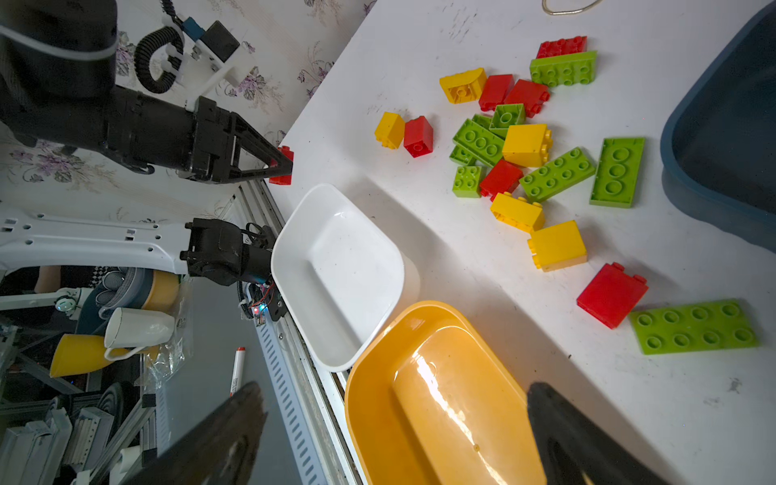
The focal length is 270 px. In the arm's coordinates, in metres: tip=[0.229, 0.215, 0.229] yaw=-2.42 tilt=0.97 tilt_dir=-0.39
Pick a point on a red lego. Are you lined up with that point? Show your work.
Red lego: at (612, 294)
Spot straight below the gripper: (497, 369)
Offset right in the image ≈ 0.090 m
Offset up in the image ≈ 0.052 m
Image right, in the arm's axes = (cos(yaw), sin(yaw)) = (cos(-2.42), sin(-2.42)) = (-0.751, -0.661)
Image up, in the arm's axes = (-sin(yaw), cos(yaw)) = (0.661, -0.751)
Move = offset right × image right + offset up × image up = 0.090 × (-0.751, -0.661) + 0.052 × (0.661, -0.751) = (-0.033, -0.099) m
Target = tip + move = (0.229, 0.215) + (-0.033, -0.099) = (0.196, 0.116) m
Distance to move = √((-0.033)² + (-0.099)²) = 0.104 m
Lined up (within 0.02 m)? 0.104 ≥ 0.02, so no
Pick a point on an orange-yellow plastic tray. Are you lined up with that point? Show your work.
Orange-yellow plastic tray: at (435, 401)
Spot straight below the gripper: (497, 369)
Offset right in the image ≈ -0.085 m
Offset up in the image ≈ -0.036 m
Image right, in the arm's axes = (cos(yaw), sin(yaw)) = (cos(-2.42), sin(-2.42)) = (-0.751, -0.661)
Image up, in the arm's axes = (-sin(yaw), cos(yaw)) = (0.661, -0.751)
Move = offset right × image right + offset up × image up = -0.085 × (-0.751, -0.661) + (-0.036) × (0.661, -0.751) = (0.040, 0.083) m
Target = tip + move = (0.229, 0.215) + (0.040, 0.083) = (0.269, 0.298) m
Distance to move = √(0.040² + 0.083²) = 0.092 m
Lined up (within 0.02 m)? 0.092 ≥ 0.02, so no
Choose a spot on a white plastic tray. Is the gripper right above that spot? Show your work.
White plastic tray: at (346, 278)
Spot straight below the gripper: (497, 369)
Offset right in the image ≈ -0.225 m
Offset up in the image ≈ 0.111 m
Image right, in the arm's axes = (cos(yaw), sin(yaw)) = (cos(-2.42), sin(-2.42)) = (-0.751, -0.661)
Image up, in the arm's axes = (-sin(yaw), cos(yaw)) = (0.661, -0.751)
Move = offset right × image right + offset up × image up = -0.225 × (-0.751, -0.661) + 0.111 × (0.661, -0.751) = (0.242, 0.065) m
Target = tip + move = (0.229, 0.215) + (0.242, 0.065) = (0.471, 0.280) m
Distance to move = √(0.242² + 0.065²) = 0.251 m
Lined up (within 0.02 m)? 0.251 ≥ 0.02, so no
